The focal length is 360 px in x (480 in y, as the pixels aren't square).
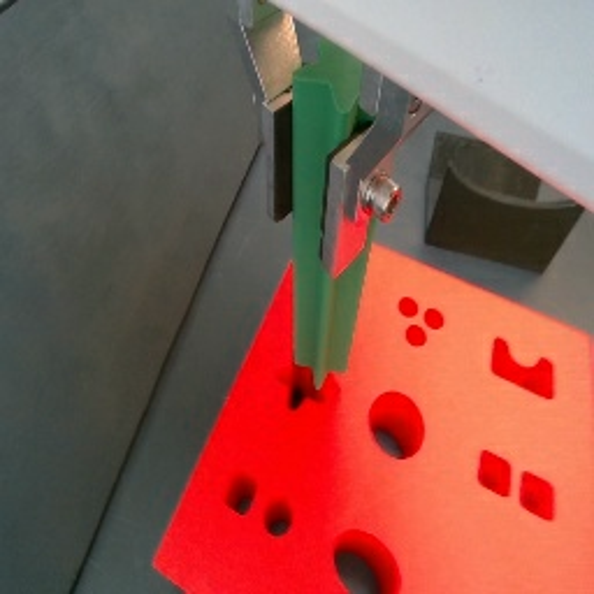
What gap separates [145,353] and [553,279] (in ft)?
1.28

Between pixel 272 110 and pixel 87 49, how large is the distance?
0.27 m

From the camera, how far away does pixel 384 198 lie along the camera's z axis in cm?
10.8

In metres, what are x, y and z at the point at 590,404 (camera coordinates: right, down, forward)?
(0.204, 0.054, 0.245)

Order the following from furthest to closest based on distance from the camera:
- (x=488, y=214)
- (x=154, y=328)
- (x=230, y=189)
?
(x=230, y=189)
(x=488, y=214)
(x=154, y=328)

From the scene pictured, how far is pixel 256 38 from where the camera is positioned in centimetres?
11.2

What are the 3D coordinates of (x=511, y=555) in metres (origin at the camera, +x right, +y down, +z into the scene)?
(0.125, 0.108, 0.202)

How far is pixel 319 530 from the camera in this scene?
20.8 centimetres

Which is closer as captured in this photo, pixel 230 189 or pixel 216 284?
pixel 216 284

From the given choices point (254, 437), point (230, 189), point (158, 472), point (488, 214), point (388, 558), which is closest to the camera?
point (388, 558)

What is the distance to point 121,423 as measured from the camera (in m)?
0.27

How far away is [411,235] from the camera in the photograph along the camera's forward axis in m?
0.39

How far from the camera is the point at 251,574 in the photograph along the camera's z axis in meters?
0.20

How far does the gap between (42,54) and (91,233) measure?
0.11m

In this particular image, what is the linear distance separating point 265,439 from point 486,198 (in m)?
0.26

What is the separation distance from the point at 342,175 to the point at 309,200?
0.03 meters

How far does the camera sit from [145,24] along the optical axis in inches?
13.77

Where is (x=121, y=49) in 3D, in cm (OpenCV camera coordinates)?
(-15.2, -17.0, 32.6)

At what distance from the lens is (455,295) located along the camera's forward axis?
0.940 feet

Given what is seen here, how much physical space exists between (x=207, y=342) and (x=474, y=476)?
8.64 inches

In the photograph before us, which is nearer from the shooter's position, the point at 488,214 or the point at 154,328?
the point at 154,328

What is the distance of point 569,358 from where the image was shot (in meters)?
0.26

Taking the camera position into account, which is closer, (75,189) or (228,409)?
(228,409)
